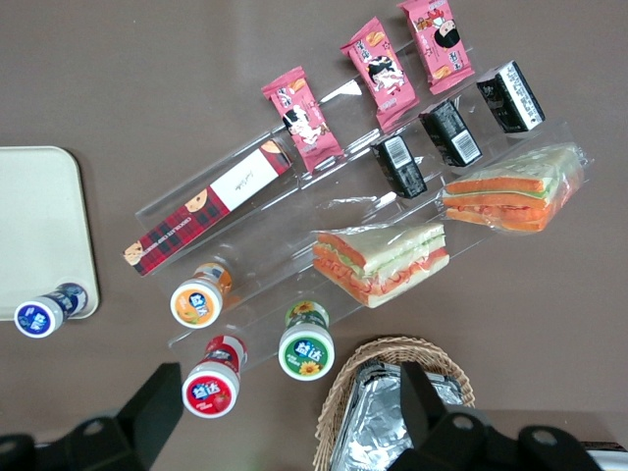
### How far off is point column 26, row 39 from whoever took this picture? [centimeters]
51.5 centimeters.

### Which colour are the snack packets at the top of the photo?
The snack packets at the top are pink.

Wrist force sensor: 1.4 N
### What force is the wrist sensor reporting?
The wrist sensor is reporting 1.4 N.

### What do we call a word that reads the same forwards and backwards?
A palindrome

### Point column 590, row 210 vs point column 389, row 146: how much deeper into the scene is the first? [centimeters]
16.5 centimeters.

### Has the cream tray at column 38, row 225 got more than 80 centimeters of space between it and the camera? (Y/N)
N.

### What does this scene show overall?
A plain brownish-grey surface holds a clear divided tray with packaged snacks, small black packets, wrapped sandwiches and round-lidded bottles. A pale tray with a bottle on it sits to the left, and a woven basket holding a silvery foil package is near the bottom. Dark gripper parts reach in from the lower edge.

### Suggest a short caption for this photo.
Snacks, sandwiches and small bottles are laid out in front of a robotic gripper.

